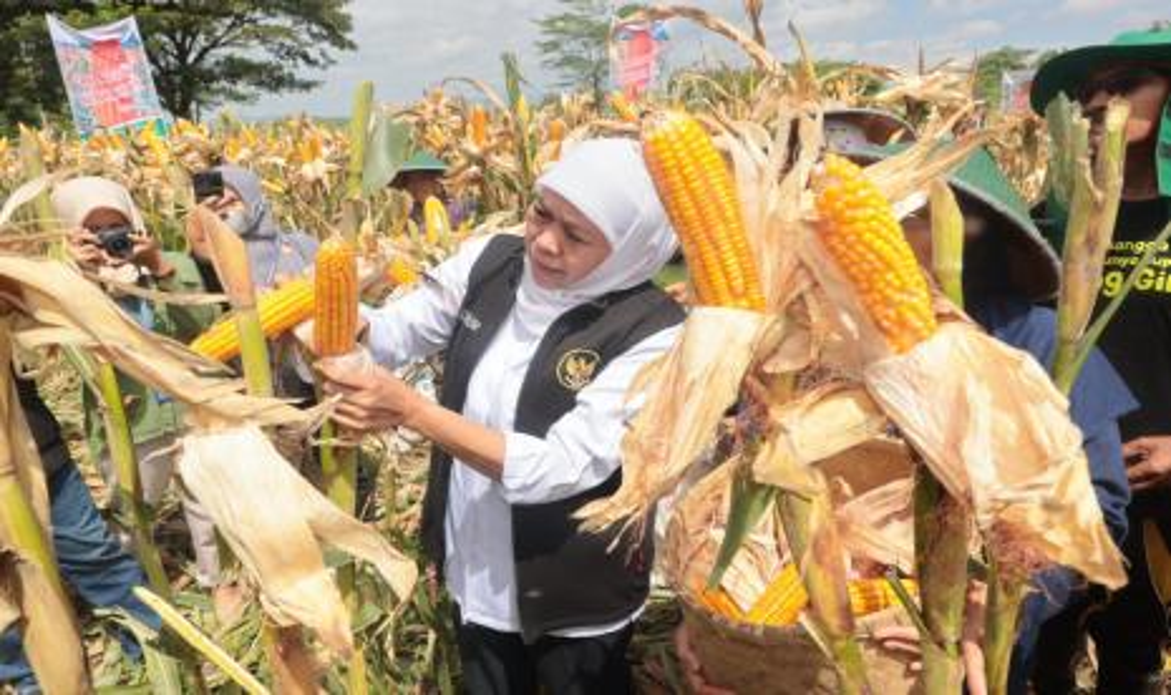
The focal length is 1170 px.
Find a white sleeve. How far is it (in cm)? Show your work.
Pixel: (580, 434)
Edges: (514, 502), (678, 328)
Span in the image = sqrt((678 - 514)**2 + (502 - 328)**2) = 239 px
Actual span ~ 32.0 cm
Distance from the camera = focal length * actual span / span in the image = 1170 * 32.0 / 239 = 156.7 cm
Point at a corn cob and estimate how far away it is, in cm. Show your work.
Pixel: (875, 255)
Edges: (827, 157), (915, 343)
Span in the image = sqrt((915 - 827)**2 + (343 - 157)**2) = 206 px
Actual span ~ 16.0 cm
Distance from the camera = focal length * actual span / span in the image = 1170 * 16.0 / 206 = 90.9 cm
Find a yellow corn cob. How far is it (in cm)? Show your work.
Pixel: (703, 210)
Edges: (666, 114), (744, 308)
Span in the image = sqrt((744 - 666)**2 + (308 - 114)**2) = 209 px
Actual span ~ 19.1 cm
Distance from the camera = focal length * actual span / span in the image = 1170 * 19.1 / 209 = 106.9 cm
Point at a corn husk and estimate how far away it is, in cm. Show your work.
Pixel: (1001, 446)
Edges: (915, 348), (1119, 585)
Span in the image = sqrt((1119 - 915)**2 + (585 - 348)**2) = 313 px
Actual span ~ 24.3 cm
Distance from the camera = focal length * actual span / span in the image = 1170 * 24.3 / 313 = 90.8 cm
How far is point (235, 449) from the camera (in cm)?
104.2
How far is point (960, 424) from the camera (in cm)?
90.9
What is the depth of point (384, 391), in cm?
136.4
